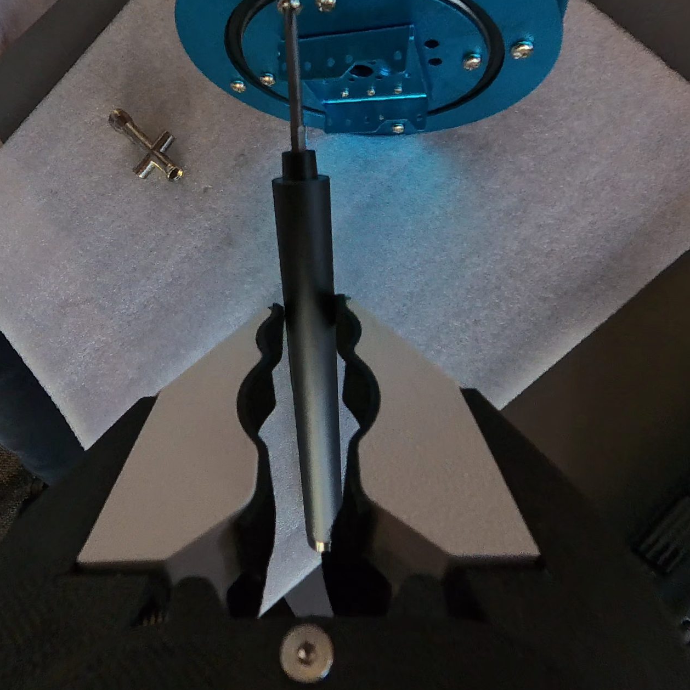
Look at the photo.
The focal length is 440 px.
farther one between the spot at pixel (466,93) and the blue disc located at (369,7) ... the spot at pixel (466,93)
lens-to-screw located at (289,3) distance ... 10.5 cm
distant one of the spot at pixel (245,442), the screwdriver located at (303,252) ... the screwdriver located at (303,252)
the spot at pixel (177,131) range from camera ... 22.0 cm
